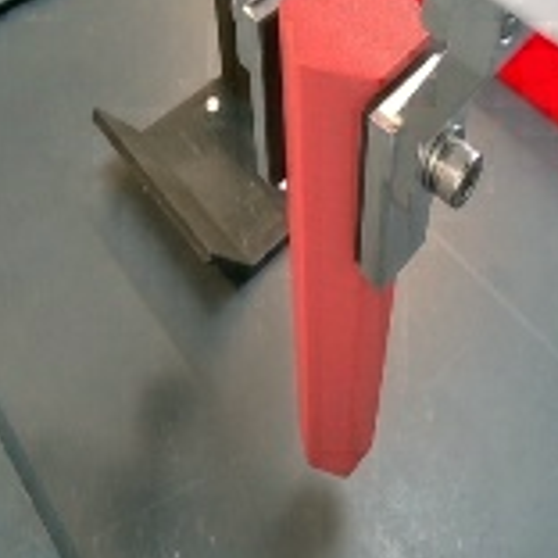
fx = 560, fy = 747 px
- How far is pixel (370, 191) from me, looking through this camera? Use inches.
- 4.7 inches from the camera.
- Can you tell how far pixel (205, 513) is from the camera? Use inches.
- Looks like 10.7 inches.
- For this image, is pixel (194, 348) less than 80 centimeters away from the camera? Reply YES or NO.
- YES
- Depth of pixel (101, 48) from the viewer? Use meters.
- Pixel (101, 48) sits about 0.444 meters away.
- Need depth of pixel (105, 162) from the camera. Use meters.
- Looks like 0.386 meters.
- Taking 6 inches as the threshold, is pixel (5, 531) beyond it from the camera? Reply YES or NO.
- YES
